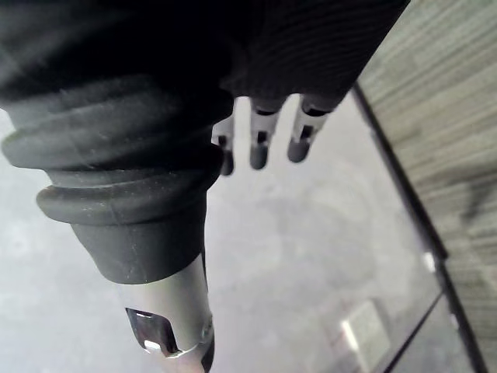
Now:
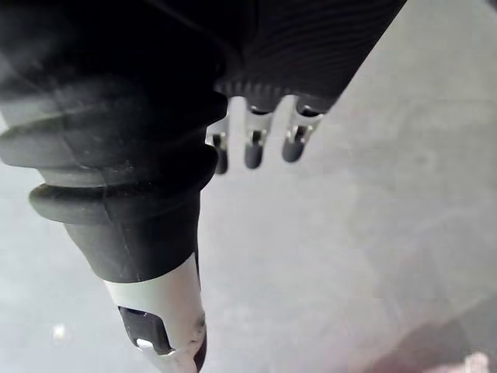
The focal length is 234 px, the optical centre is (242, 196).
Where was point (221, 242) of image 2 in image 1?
[50, 220]
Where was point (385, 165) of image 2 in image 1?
[257, 189]
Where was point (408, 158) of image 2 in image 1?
[278, 189]
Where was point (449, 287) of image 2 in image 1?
[284, 308]
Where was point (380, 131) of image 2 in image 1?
hidden
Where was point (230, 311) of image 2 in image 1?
[30, 305]
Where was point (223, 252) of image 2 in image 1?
[48, 232]
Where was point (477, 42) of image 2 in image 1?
[352, 121]
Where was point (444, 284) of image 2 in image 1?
[281, 304]
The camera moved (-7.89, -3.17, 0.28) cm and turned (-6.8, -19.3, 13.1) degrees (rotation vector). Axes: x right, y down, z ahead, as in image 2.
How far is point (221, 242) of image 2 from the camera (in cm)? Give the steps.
Same point in image 1: (50, 220)
Lens distortion: small
Corrected for the turn = (50, 220) rotated by (6.8, 19.3, -13.1) degrees = (163, 217)
Disparity in x = 163 - 221 = -58 px
Pixels from centre = 163 - 242 = -79 px
Depth = (focal length × move right - pixels from centre × move ahead) / disparity = (234 × (-7.89) - (-79) × 0.28) / (-58) = (-1846.26 - (-22.12)) / (-58) = -1824.14 / (-58) = 31.5 cm
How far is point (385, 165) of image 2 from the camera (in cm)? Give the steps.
Same point in image 1: (257, 189)
Lens distortion: small
Corrected for the turn = (257, 189) rotated by (6.8, 19.3, -13.1) degrees = (336, 146)
Disparity in x = 336 - 385 = -49 px
Pixels from centre = 336 - 242 = 94 px
Depth = (focal length × move right - pixels from centre × move ahead) / disparity = (234 × (-7.89) - 94 × 0.28) / (-49) = (-1846.26 - 26.32) / (-49) = -1872.58 / (-49) = 38.2 cm
